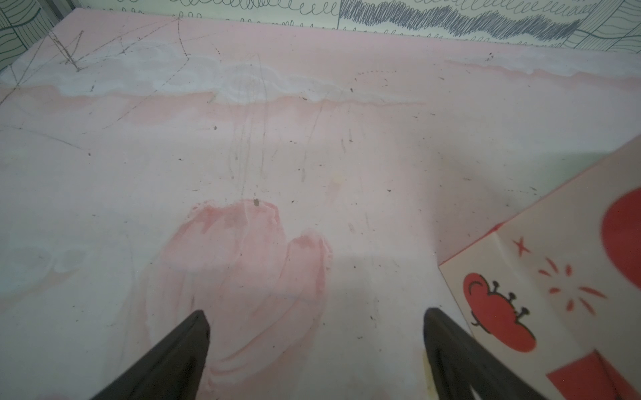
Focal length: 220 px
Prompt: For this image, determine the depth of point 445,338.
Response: 80 millimeters

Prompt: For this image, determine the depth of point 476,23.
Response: 372 millimeters

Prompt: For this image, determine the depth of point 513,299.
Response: 110 millimeters

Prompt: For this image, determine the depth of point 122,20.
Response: 291 millimeters

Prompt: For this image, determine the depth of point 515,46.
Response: 358 millimeters

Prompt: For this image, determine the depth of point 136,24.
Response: 288 millimeters

